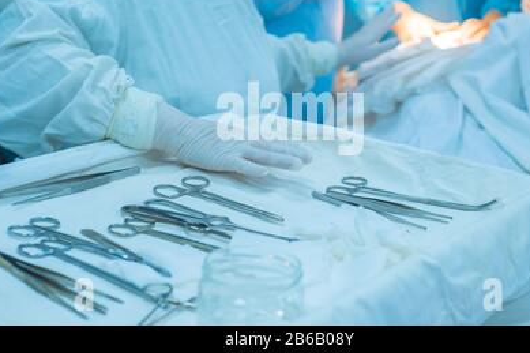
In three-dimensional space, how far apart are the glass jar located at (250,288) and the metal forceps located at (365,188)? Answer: 34 cm
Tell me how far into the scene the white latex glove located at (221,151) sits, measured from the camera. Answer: 156 cm
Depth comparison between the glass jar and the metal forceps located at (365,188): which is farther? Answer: The metal forceps
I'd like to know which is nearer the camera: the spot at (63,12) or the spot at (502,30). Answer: The spot at (63,12)
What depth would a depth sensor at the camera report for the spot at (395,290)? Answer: 124 cm
